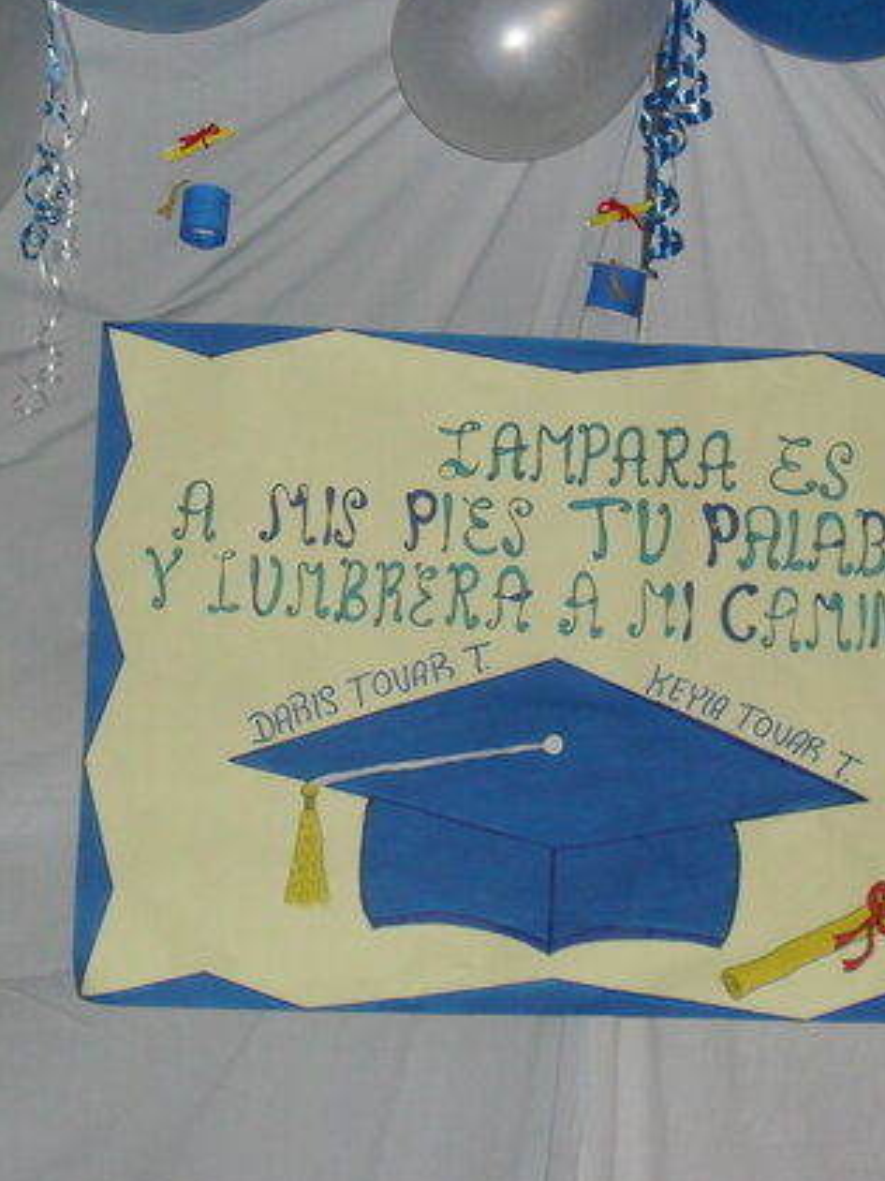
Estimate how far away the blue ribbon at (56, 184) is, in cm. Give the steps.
Edge pixels: (64, 12), (27, 415)
Real size ≈ 29.9 cm
Size in the image = sqrt((64 - 27)^2 + (415 - 12)^2) = 405 px
Focal length ≈ 2540 px
Depth = focal length * real size / size in the image = 2540 * 29.9 / 405 = 187.5 cm
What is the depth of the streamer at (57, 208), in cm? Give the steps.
Edge pixels: (65, 12), (30, 414)
Real size ≈ 29.8 cm
Size in the image = sqrt((65 - 30)^2 + (414 - 12)^2) = 404 px
Depth = focal length * real size / size in the image = 2540 * 29.8 / 404 = 187.4 cm
